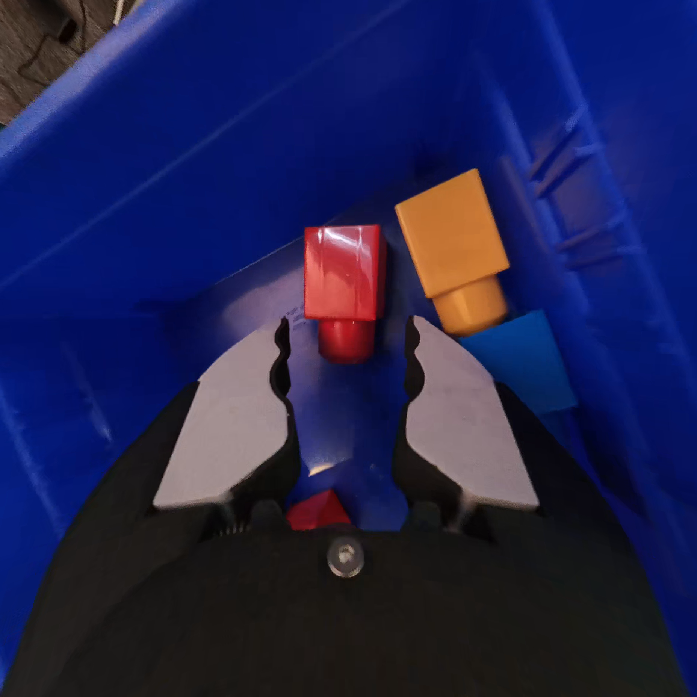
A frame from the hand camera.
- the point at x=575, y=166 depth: 7.1 cm.
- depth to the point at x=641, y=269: 6.6 cm.
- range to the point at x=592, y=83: 5.9 cm.
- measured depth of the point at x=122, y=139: 7.3 cm.
